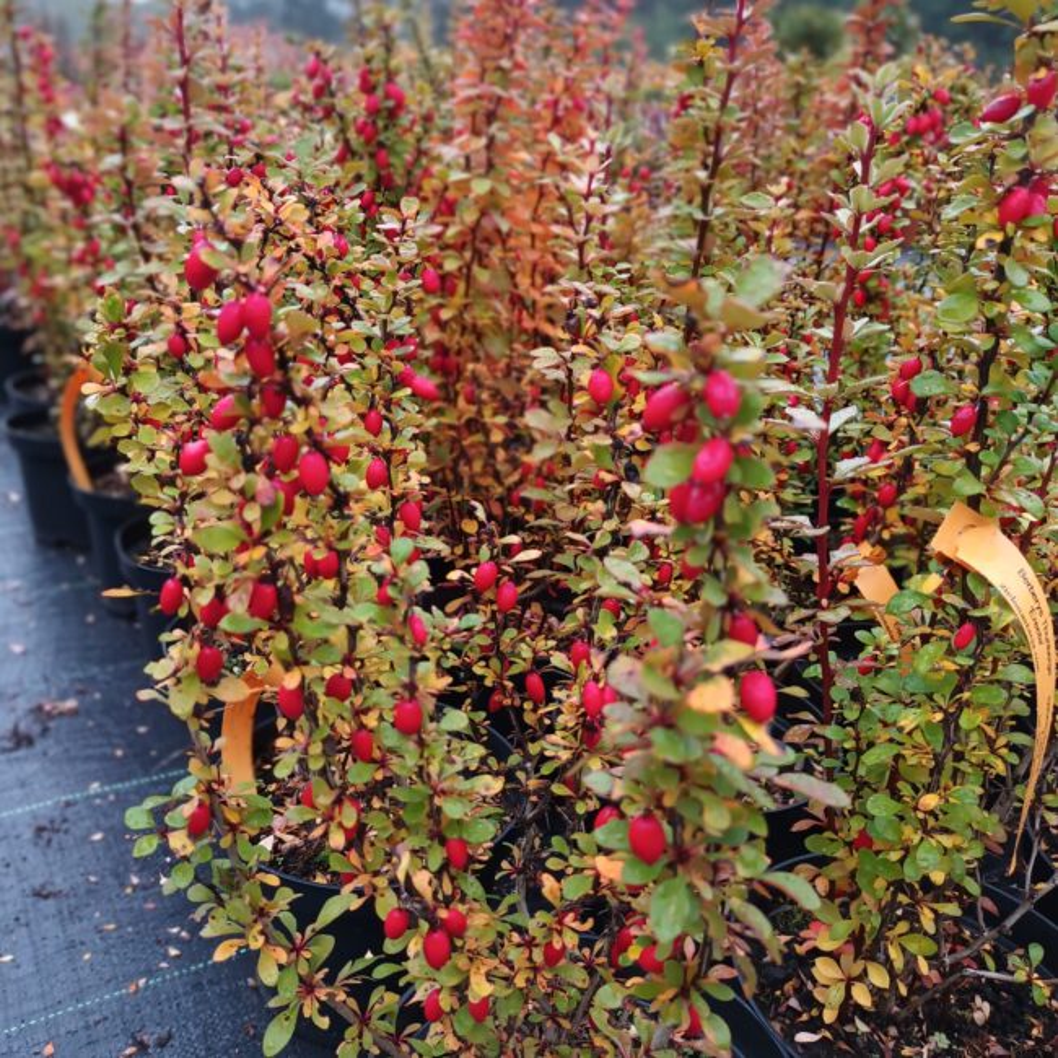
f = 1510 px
<question>Estimate the distance between the camera and the green leaf at (673, 910). Measure in cm.</question>
<answer>Depth: 53.7 cm.</answer>
<question>wondering how long the upright branch at (826, 410) is
Measure in cm.</question>
<answer>Maybe 26.9 cm.</answer>
<question>The green leaf at (673, 910) width? Measure in cm.</question>
<answer>Around 1.8 cm, I'd say.</answer>
